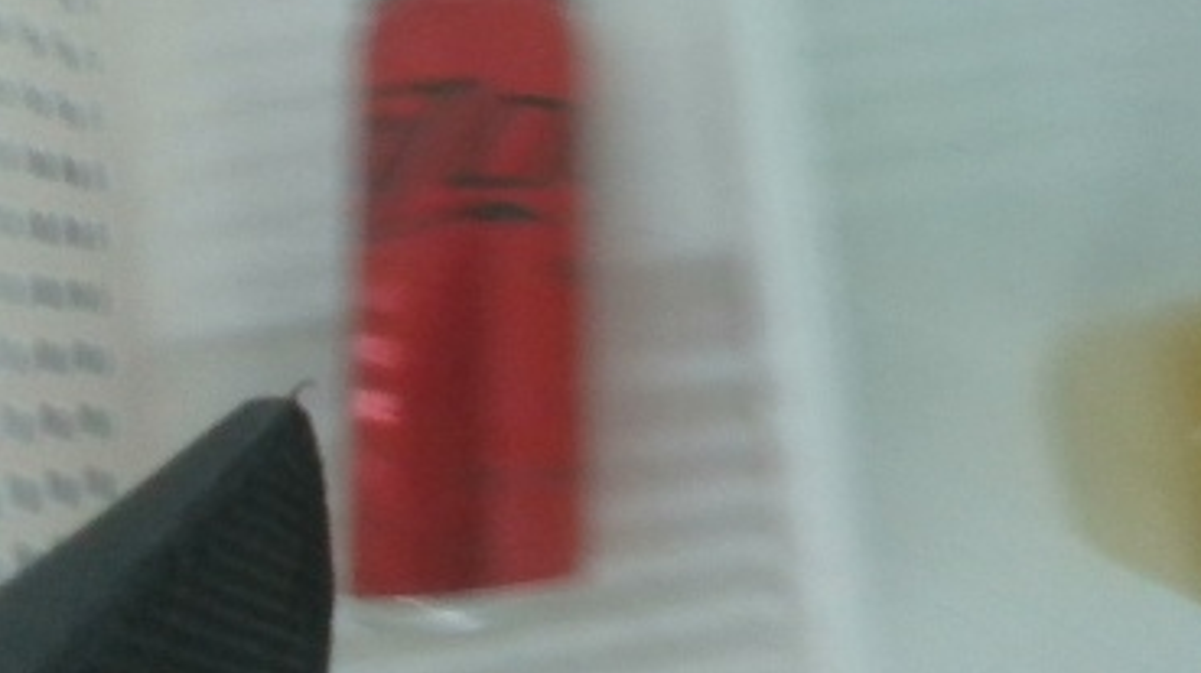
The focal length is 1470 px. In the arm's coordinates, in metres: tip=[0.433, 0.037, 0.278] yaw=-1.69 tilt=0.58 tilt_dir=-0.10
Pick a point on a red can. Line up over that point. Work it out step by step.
Red can: at (470, 248)
Spot straight below the gripper: (782, 436)
Error right in the picture: about -0.066 m
Error up in the picture: about 0.044 m
Picture right, in the arm's axes = (cos(yaw), sin(yaw)) = (cos(-1.69), sin(-1.69)) = (-0.119, -0.993)
Picture up, in the arm's axes = (-sin(yaw), cos(yaw)) = (0.993, -0.119)
Move = error right * picture right + error up * picture up = -0.066 * (-0.119, -0.993) + 0.044 * (0.993, -0.119) = (0.052, 0.060) m
New position = tip + move = (0.433, 0.037) + (0.052, 0.060) = (0.485, 0.097) m
Length of the move = sqrt(0.052^2 + 0.060^2) = 0.079 m
Lined up already (within 0.02 m)? 0.079 >= 0.02, so no
